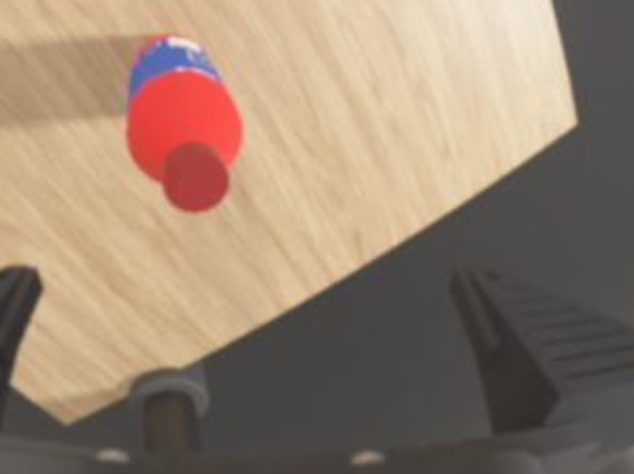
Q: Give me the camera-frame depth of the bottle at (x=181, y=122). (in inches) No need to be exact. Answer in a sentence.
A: The camera is 9 in from the bottle at (x=181, y=122).
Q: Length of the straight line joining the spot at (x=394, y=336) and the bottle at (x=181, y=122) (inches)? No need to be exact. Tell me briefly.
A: Roughly 57 in.
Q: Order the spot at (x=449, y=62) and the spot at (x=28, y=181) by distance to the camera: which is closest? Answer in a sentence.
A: The spot at (x=28, y=181) sits closer.
